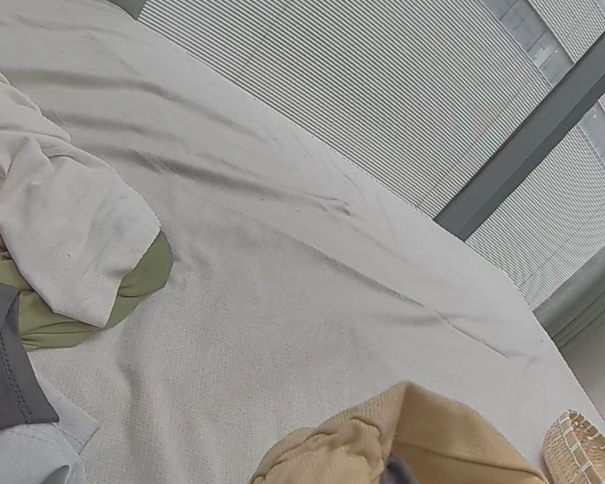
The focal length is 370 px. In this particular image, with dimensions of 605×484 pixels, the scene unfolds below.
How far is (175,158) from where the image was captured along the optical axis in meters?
0.48

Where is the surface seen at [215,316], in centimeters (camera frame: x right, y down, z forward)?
(-8.0, 6.7, 32.9)

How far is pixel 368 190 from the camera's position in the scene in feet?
3.32

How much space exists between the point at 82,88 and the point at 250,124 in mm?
388

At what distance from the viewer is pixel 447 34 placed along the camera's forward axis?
1.08 metres

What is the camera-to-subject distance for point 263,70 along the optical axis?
111.8 centimetres

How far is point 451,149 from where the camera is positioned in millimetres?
1313

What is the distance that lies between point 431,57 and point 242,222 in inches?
40.24

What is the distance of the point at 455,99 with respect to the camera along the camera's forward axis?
3.963 feet

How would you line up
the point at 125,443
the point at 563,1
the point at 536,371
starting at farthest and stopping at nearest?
the point at 563,1 > the point at 536,371 > the point at 125,443

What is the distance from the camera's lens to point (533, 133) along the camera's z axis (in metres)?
1.21

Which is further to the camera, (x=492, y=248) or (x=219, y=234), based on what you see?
(x=492, y=248)

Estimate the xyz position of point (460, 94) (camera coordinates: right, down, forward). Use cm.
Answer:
(55.3, -54.1, 119.9)

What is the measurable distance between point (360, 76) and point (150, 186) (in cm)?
95.8

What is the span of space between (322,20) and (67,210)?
3.455ft

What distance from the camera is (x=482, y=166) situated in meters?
1.36

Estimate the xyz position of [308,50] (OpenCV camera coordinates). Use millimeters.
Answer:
(9, -605, 1098)

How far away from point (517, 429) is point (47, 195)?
0.66m

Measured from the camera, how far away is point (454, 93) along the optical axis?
119.5cm

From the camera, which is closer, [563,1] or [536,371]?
[536,371]

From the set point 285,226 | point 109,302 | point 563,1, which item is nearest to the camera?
point 109,302

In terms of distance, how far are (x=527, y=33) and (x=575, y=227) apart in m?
0.87

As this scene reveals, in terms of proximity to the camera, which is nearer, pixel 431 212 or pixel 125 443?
pixel 125 443
